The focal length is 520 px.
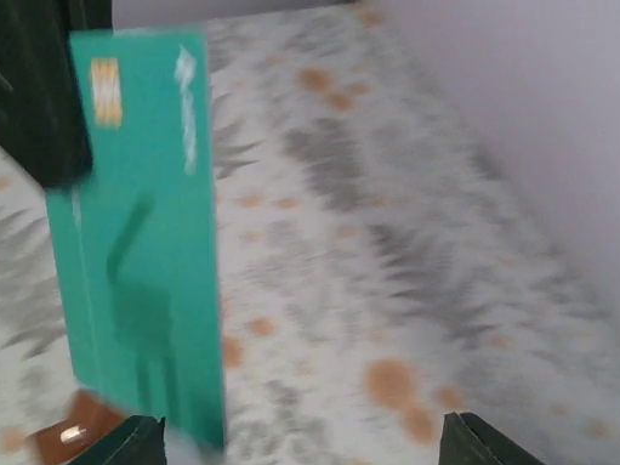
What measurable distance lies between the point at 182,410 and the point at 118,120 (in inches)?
2.40

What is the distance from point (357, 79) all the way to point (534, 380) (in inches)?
15.38

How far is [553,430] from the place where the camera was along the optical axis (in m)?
0.455

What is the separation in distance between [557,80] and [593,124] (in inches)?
2.25

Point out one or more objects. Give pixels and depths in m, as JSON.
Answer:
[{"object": "card", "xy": [137, 230], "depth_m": 0.104}]

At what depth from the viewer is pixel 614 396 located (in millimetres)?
489

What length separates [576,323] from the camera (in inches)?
20.66

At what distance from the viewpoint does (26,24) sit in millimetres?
95

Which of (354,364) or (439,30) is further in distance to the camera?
(439,30)

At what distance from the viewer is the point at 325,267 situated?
1.600 feet

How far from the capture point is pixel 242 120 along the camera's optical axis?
56.1cm

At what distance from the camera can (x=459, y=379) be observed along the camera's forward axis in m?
0.459

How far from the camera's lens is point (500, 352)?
0.484 m

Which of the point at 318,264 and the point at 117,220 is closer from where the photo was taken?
the point at 117,220

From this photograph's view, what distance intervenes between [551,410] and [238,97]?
0.441m

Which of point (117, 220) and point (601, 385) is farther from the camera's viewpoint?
point (601, 385)

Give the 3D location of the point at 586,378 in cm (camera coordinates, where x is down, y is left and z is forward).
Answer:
(13.8, -26.2, 49.2)

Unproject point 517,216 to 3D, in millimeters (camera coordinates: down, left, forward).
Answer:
(-17, -229, 583)
